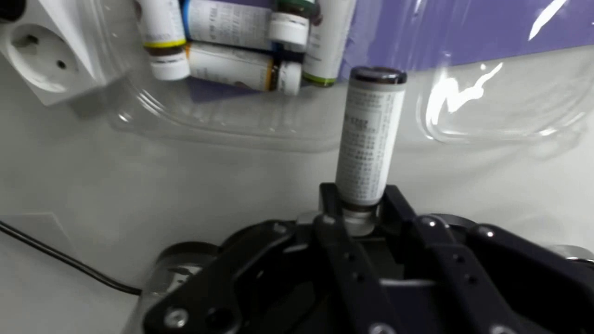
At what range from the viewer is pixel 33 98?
0.857ft

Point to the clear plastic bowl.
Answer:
(208, 127)

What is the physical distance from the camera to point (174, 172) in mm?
294

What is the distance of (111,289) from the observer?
38.3 cm

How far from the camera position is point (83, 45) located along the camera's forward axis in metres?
0.21

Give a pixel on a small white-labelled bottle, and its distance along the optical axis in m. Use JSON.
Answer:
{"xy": [369, 139], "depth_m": 0.148}

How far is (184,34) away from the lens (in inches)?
7.89

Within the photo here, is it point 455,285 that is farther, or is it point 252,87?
point 252,87

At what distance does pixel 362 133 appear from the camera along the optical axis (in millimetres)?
148

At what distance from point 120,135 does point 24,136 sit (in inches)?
3.18

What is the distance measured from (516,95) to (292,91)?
0.16 metres

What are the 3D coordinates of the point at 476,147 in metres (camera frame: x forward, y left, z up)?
(0.268, -0.140, 0.017)

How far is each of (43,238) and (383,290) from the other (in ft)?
1.26

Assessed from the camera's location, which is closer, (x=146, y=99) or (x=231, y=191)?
(x=146, y=99)

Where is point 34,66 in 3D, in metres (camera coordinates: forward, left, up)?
(0.216, 0.167, 0.065)

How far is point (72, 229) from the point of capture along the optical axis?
33.6cm

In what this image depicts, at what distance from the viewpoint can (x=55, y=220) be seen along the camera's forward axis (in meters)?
0.33

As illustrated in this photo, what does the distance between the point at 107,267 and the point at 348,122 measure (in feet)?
1.09
